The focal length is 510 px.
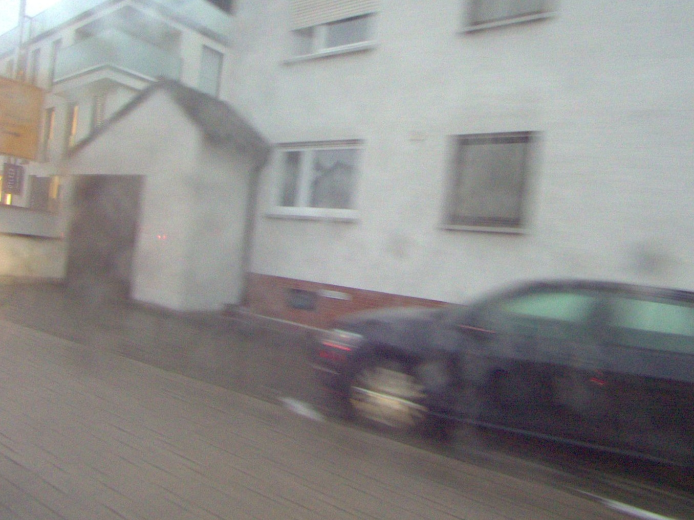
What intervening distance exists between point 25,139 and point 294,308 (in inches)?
263

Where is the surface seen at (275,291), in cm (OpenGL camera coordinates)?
(-131, -55, -918)

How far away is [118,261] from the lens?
9791mm

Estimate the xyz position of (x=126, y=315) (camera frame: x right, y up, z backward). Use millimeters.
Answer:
(-3434, -840, -7805)

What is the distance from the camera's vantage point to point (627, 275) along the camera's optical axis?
6101 mm

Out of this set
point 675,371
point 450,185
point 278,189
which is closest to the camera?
point 675,371

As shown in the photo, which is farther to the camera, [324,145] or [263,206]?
[263,206]

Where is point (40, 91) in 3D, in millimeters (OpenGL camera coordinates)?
(-6410, 3394, -10458)

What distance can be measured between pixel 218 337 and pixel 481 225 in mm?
4968

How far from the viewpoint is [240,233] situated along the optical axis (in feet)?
31.1

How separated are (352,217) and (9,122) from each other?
7328mm

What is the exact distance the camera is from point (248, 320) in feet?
29.4

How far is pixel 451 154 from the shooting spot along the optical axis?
7.48 m

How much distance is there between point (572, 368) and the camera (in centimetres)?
369

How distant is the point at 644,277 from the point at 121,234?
8750mm

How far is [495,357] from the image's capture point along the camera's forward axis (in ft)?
12.8

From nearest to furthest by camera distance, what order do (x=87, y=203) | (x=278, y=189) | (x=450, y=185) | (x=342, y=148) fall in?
1. (x=450, y=185)
2. (x=342, y=148)
3. (x=278, y=189)
4. (x=87, y=203)

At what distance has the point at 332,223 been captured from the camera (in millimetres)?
8579

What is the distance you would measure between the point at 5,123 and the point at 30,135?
0.49 m

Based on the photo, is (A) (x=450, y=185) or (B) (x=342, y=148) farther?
(B) (x=342, y=148)

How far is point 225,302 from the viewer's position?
929 cm

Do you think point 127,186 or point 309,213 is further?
point 127,186

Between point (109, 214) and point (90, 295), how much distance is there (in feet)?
5.23
